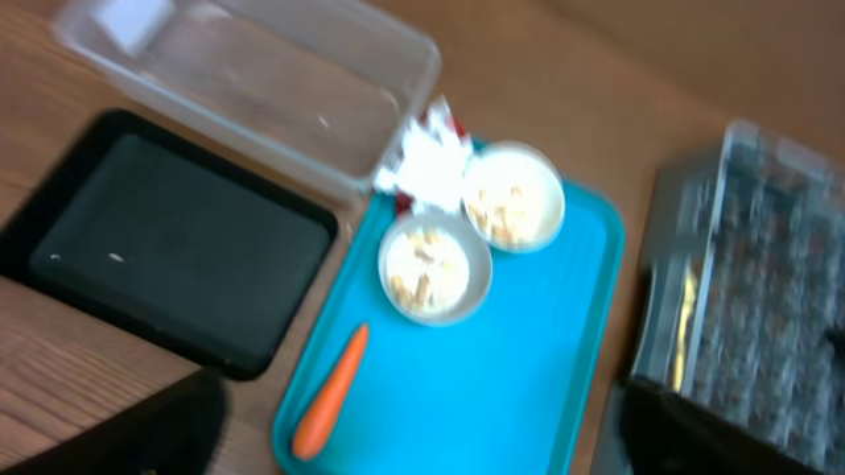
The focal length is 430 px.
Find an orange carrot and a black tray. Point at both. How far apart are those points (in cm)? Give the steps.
Orange carrot: pixel (318, 421), depth ≈ 40.7 cm
Black tray: pixel (153, 236), depth ≈ 44.1 cm
Offset in the image plane ≈ 25.1 cm
Depth offset = 44.1 − 40.7 = 3.4 cm
Total distance = √(offset in the image plane² + depth offset²) = √(25.1² + 3.4²) = 25.3 cm
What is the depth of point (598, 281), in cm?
52.4
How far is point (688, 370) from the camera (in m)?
0.420
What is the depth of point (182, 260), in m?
0.441
